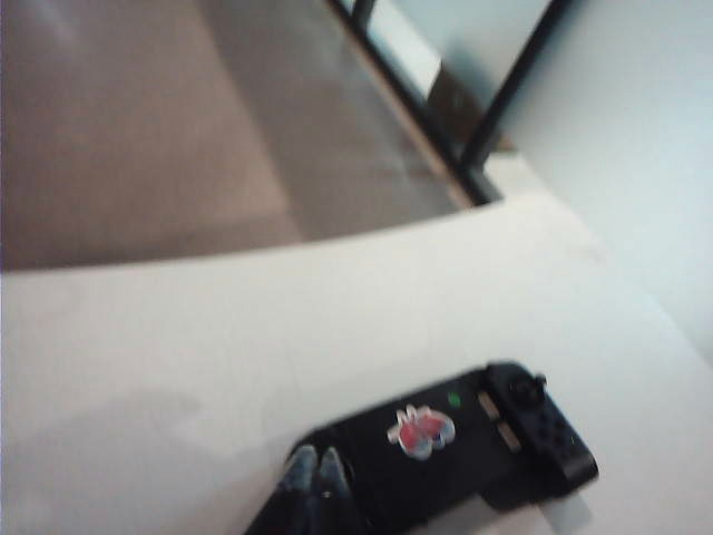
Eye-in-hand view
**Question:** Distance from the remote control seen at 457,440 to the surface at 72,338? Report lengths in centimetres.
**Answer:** 27.3

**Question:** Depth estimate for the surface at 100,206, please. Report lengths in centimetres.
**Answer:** 128.2

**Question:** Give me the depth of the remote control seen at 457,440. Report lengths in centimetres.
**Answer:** 35.9

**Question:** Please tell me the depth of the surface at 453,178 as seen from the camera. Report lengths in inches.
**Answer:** 73.6

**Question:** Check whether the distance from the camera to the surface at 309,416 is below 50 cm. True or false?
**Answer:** True

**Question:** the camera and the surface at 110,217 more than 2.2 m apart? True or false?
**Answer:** False

